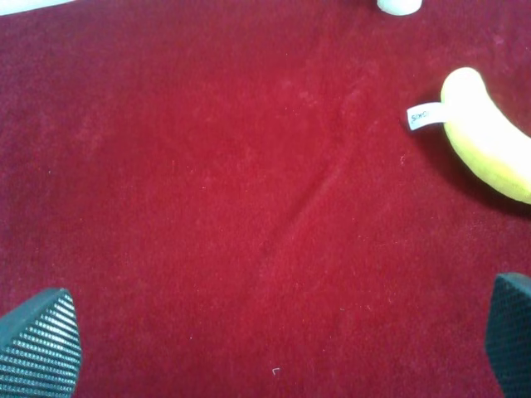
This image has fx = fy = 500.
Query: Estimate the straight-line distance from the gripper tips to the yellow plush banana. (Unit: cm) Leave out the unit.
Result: 36
